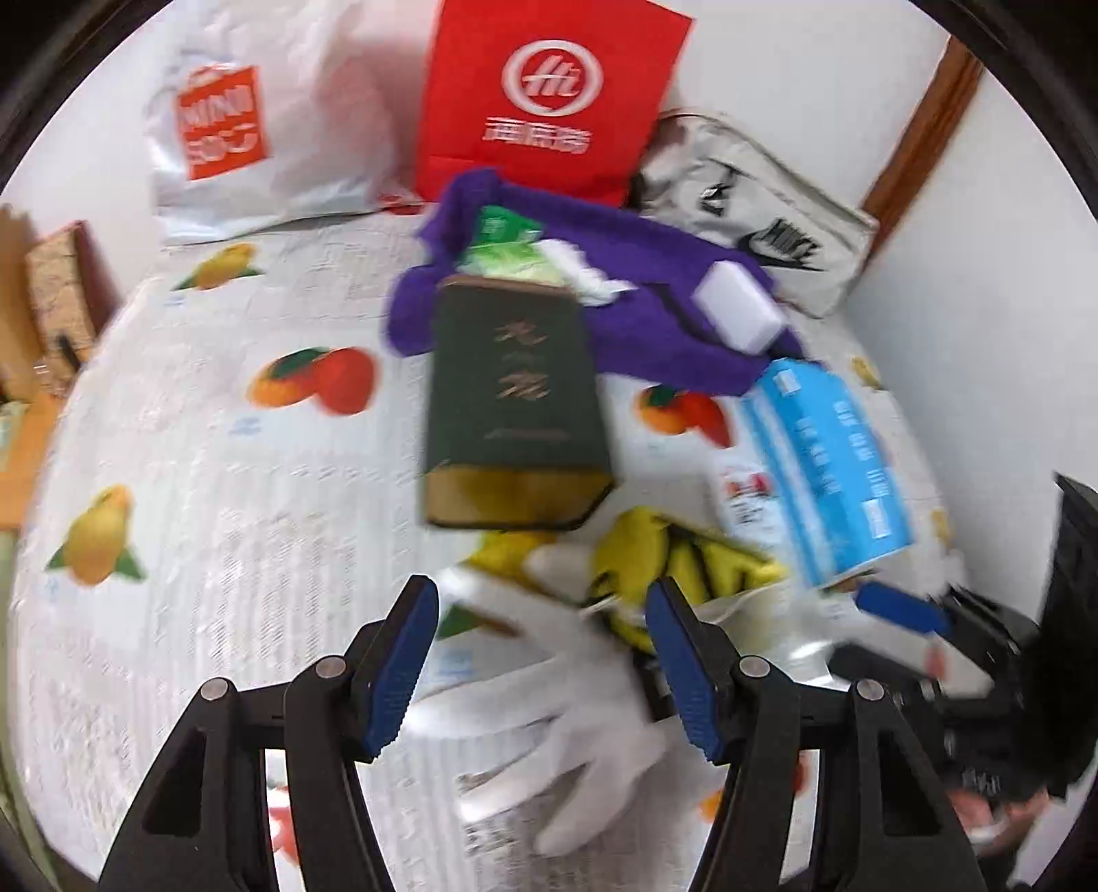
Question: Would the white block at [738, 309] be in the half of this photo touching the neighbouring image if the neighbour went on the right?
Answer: yes

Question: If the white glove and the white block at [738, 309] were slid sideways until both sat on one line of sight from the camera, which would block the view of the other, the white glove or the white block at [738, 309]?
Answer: the white glove

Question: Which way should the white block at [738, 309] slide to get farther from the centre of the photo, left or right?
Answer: right

